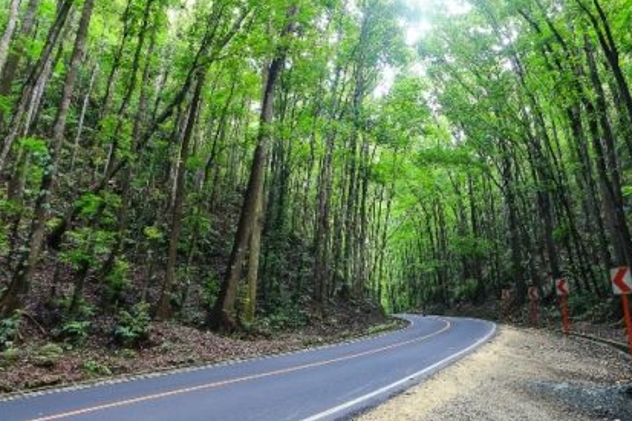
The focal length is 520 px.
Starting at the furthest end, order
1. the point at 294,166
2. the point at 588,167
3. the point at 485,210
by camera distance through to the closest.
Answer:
the point at 485,210
the point at 294,166
the point at 588,167

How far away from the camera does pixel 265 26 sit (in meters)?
15.0

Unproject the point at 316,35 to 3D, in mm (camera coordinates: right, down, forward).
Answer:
(48, -6046, 17759)

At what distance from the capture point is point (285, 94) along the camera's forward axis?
72.5 ft

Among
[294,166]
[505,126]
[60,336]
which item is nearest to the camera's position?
[60,336]

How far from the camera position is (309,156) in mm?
25324

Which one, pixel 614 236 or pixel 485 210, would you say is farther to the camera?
pixel 485 210

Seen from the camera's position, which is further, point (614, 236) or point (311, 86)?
point (311, 86)

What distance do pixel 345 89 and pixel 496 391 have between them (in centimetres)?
2023

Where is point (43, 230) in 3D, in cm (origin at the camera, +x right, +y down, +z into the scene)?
(-576, 36, 1237)

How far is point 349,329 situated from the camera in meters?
23.3

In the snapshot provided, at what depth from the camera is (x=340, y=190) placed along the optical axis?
3179 cm

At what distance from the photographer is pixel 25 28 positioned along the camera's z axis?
1157 cm

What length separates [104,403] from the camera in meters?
8.34

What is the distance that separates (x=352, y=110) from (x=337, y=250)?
8057 millimetres

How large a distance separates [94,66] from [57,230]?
9928 millimetres

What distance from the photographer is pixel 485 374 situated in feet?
31.7

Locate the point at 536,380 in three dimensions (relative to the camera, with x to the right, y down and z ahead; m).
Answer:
(3.86, 2.95, 8.91)

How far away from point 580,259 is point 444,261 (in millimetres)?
20458

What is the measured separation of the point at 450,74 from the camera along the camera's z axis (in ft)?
74.2

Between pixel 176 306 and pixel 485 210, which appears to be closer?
pixel 176 306

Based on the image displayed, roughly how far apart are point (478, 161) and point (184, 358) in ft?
57.7

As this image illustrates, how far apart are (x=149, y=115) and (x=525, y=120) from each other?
18052 mm
